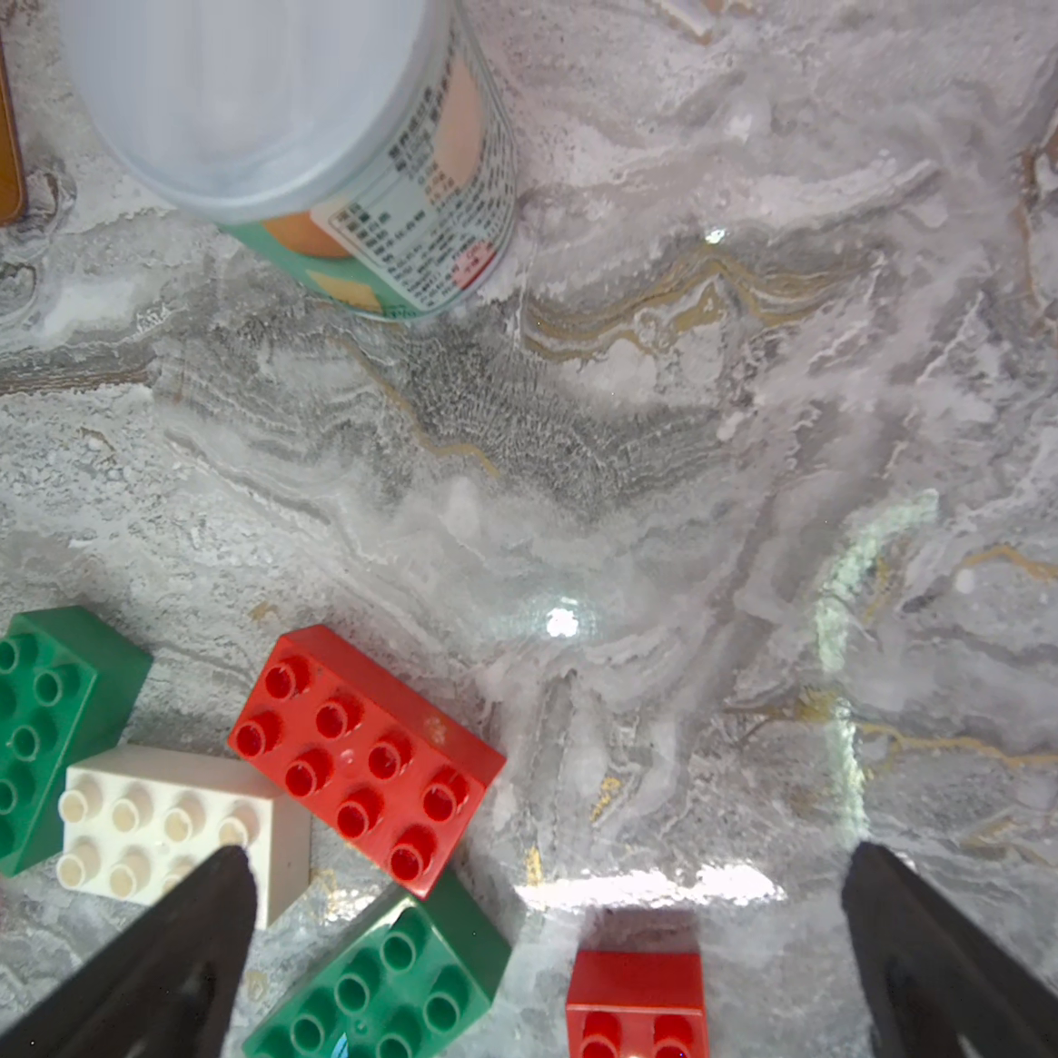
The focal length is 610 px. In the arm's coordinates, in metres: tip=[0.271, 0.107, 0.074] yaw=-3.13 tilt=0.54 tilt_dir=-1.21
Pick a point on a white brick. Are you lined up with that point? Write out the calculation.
White brick: pixel (153, 807)
Where the gripper would land: (597, 755)
Error right in the image ≈ -0.116 m
Error up in the image ≈ -0.015 m
Image right, in the arm's axes = (cos(yaw), sin(yaw)) = (cos(-3.13), sin(-3.13)) = (-1.000, -0.012)
Image up, in the arm's axes = (-sin(yaw), cos(yaw)) = (0.012, -1.000)
Move = error right · image right + error up · image up = -0.116 · (-1.000, -0.012) + (-0.015) · (0.012, -1.000) = (0.116, 0.016) m
Goal = tip + move = (0.271, 0.107) + (0.116, 0.016) = (0.387, 0.123) m
Distance to move = √(0.116² + 0.016²) = 0.117 m
Lined up (within 0.02 m)? 0.117 ≥ 0.02, so no
